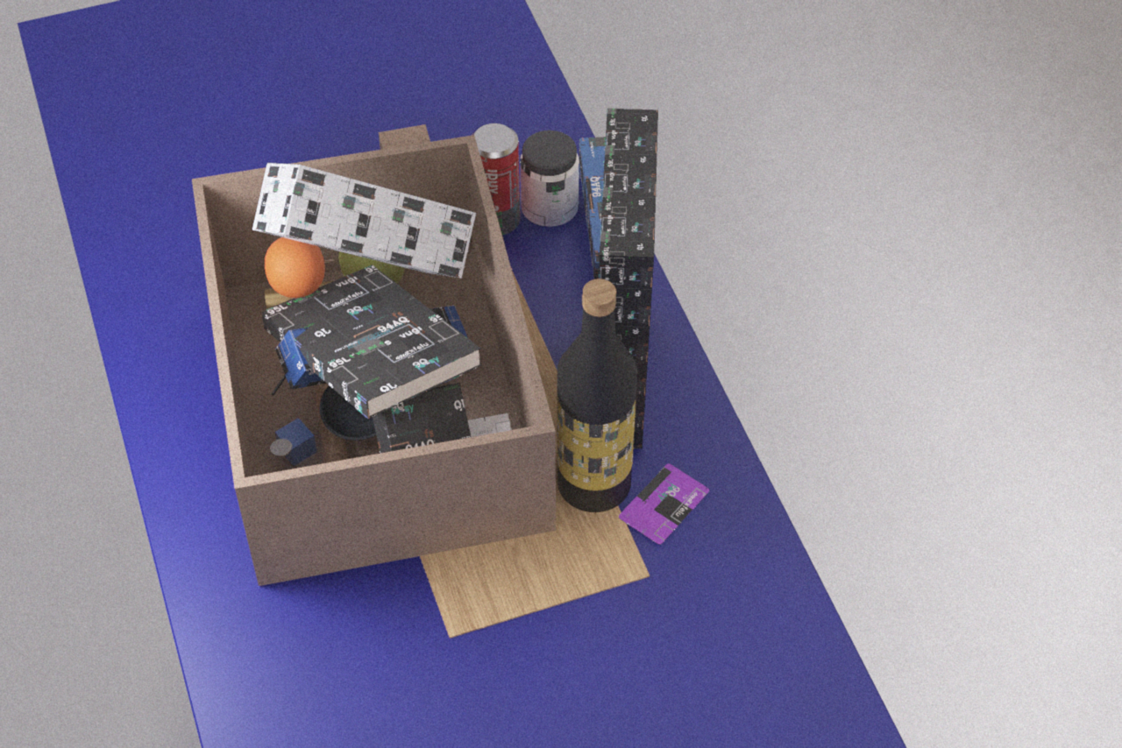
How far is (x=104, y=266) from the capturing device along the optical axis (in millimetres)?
2088

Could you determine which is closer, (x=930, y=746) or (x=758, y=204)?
(x=930, y=746)

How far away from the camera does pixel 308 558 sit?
1810 millimetres

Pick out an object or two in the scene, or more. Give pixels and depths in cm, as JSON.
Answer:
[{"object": "can", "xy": [501, 172], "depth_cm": 202.8}, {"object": "bottle", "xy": [596, 408], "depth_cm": 174.4}]

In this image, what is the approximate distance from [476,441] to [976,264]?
1.80m

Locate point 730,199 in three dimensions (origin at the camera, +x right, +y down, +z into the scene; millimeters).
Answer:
(311, -321, 3404)

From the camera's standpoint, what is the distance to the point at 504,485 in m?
1.79

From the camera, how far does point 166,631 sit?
284.6 centimetres

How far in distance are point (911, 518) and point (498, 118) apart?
1.11 meters

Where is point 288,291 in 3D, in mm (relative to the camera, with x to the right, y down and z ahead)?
(-275, -84, 1873)

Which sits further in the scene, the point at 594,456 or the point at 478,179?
the point at 478,179

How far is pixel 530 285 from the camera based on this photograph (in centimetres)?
207.2

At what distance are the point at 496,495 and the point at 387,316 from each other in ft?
0.73

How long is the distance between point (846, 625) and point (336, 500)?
131.3 cm

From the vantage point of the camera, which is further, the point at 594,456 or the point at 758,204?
the point at 758,204

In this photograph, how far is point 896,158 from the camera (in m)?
3.47

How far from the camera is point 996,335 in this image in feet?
10.52

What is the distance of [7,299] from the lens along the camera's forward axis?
10.678 ft
